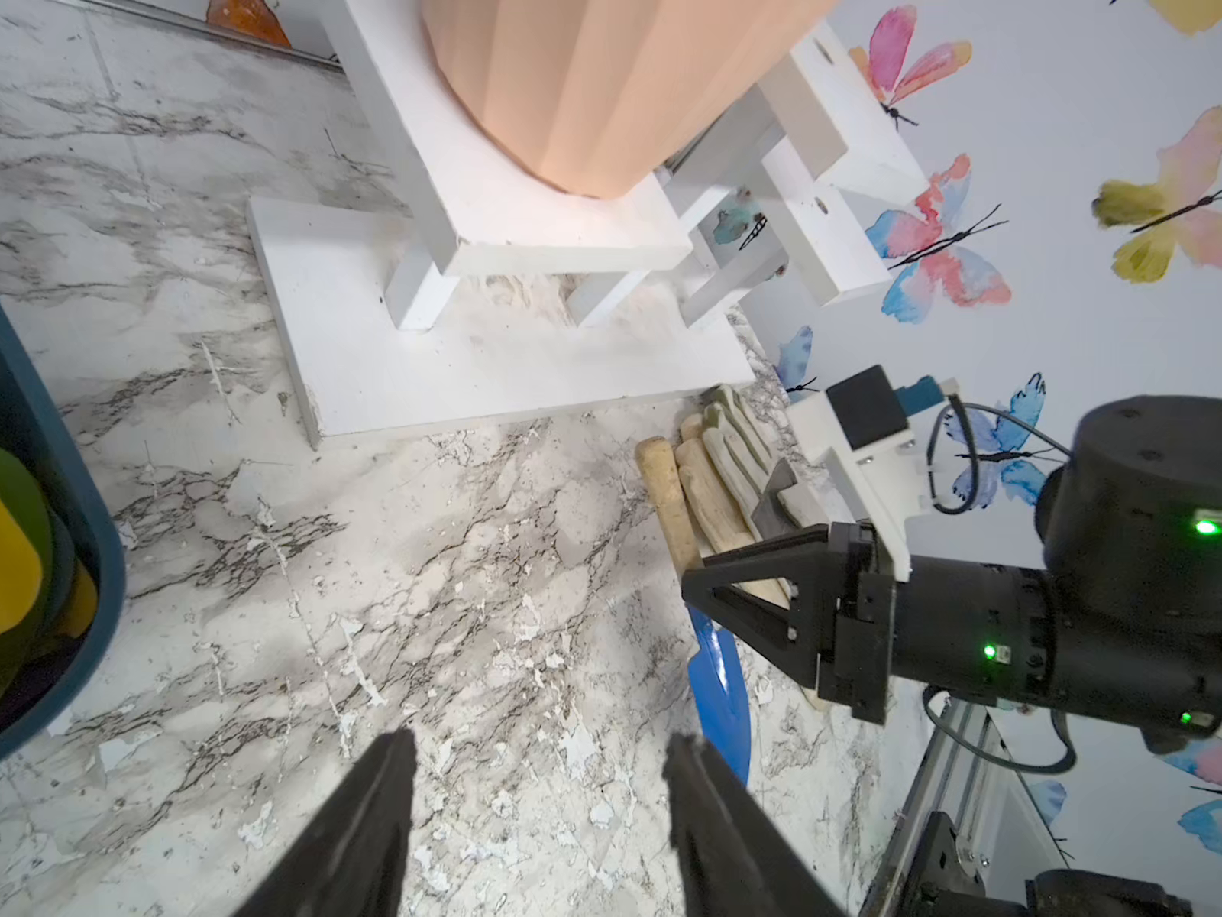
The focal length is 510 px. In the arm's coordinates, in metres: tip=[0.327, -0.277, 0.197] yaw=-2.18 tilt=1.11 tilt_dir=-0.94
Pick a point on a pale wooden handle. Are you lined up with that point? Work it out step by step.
Pale wooden handle: at (651, 453)
Going straight down, the gripper lands at: (313, 783)
Error right in the picture ≈ 0.219 m
Error up in the picture ≈ 0.225 m
Picture right, in the arm's axes = (cos(yaw), sin(yaw)) = (cos(-2.18), sin(-2.18)) = (-0.572, -0.820)
Picture up, in the arm's axes = (-sin(yaw), cos(yaw)) = (0.820, -0.572)
Move = error right * picture right + error up * picture up = 0.219 * (-0.572, -0.820) + 0.225 * (0.820, -0.572) = (0.059, -0.308) m
Target = tip + move = (0.327, -0.277) + (0.059, -0.308) = (0.386, -0.585) m
Distance to move = sqrt(0.059^2 + (-0.308)^2) = 0.314 m
Lined up (within 0.02 m)? 0.314 >= 0.02, so no
